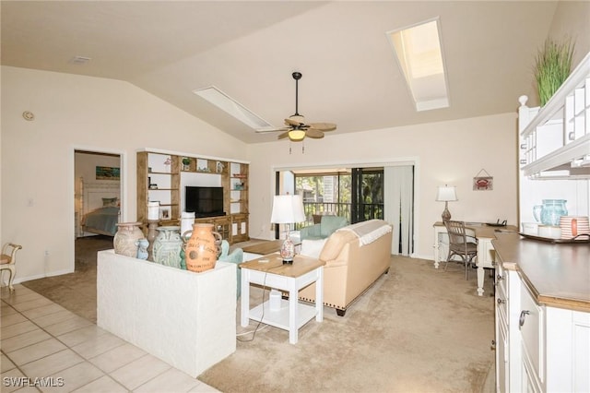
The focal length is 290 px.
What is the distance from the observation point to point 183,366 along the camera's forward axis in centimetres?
211

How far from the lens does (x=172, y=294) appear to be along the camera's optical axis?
2.16m

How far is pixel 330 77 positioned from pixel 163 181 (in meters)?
4.06

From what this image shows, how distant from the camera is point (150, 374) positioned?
210 centimetres

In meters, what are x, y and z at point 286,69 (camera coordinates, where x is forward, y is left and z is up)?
(4.27, 0.13, 1.89)

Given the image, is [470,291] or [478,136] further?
[478,136]

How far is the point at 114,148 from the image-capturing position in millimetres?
5199

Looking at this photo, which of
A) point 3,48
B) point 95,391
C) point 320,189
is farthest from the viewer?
point 320,189

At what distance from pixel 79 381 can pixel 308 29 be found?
391 centimetres

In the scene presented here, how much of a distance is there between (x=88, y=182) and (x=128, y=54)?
578cm

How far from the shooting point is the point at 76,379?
2.05 m

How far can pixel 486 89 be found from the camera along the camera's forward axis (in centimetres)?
425

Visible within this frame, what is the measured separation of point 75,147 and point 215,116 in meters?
2.69

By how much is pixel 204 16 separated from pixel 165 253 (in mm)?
2524

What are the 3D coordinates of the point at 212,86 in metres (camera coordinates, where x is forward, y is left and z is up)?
(5.09, 1.47, 1.96)

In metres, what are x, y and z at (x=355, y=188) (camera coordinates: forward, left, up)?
(6.66, -1.40, 0.18)

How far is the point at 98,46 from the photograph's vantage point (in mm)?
3672

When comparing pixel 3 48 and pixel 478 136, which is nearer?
pixel 3 48

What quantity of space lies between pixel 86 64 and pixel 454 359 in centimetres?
577

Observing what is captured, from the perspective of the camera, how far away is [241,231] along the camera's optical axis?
7539 mm

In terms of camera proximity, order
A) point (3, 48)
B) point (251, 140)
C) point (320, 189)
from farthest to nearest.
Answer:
point (320, 189), point (251, 140), point (3, 48)

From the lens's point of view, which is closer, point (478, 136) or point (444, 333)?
point (444, 333)

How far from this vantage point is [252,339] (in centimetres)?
258
